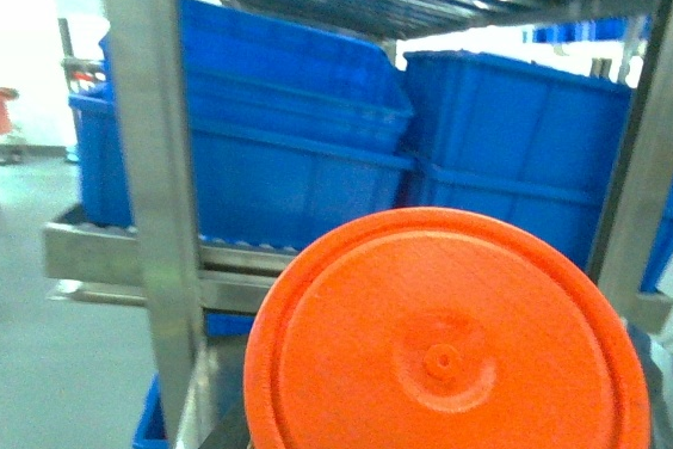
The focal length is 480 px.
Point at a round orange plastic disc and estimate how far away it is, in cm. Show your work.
Location: (444, 385)
Edges: (245, 375), (642, 375)
Apparent span = 642 − 245 = 397 px
Real span ≈ 5.3 cm
Depth = focal length × real span / apparent span = 480 × 5.3 / 397 = 6.4 cm
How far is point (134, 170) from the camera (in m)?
0.521
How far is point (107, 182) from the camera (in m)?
0.641
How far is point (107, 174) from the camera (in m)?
0.637
